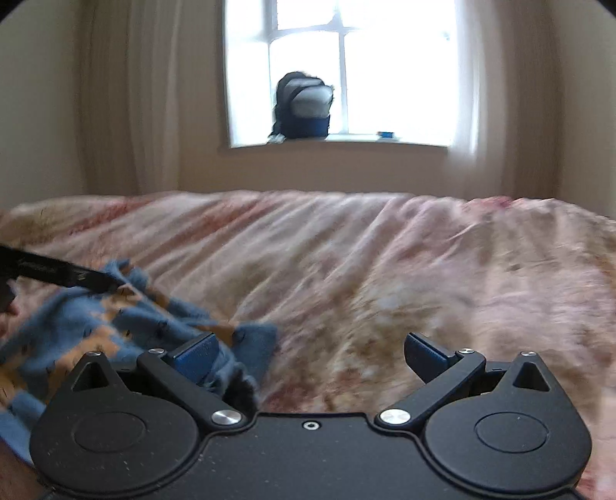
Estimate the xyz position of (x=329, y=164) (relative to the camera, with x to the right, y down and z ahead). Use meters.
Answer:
(0.094, -0.545, 1.486)

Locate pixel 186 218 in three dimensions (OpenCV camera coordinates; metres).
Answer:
(-0.169, -0.063, 0.360)

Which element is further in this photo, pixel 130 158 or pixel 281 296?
pixel 130 158

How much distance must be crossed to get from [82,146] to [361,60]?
2.253m

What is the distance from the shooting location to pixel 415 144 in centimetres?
132.0

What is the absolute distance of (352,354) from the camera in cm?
16.5

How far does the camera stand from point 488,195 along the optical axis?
3.888ft

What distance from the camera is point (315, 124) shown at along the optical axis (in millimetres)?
1508

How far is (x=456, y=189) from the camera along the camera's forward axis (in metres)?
1.297

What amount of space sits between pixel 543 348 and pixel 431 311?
0.086 metres

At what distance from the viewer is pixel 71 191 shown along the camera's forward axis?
161.2cm

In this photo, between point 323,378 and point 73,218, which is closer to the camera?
point 323,378

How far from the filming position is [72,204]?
449 millimetres

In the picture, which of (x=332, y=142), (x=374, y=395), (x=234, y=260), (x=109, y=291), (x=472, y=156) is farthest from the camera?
(x=332, y=142)

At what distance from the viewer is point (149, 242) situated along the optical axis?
0.315 meters

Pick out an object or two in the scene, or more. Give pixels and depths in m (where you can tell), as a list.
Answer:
- bright window (385, 76)
- dark backpack (300, 108): 1.433 m
- bedcover (424, 277): 0.214 m
- pants (95, 323)

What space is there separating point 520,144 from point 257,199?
1.312m

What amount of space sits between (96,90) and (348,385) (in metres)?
2.418
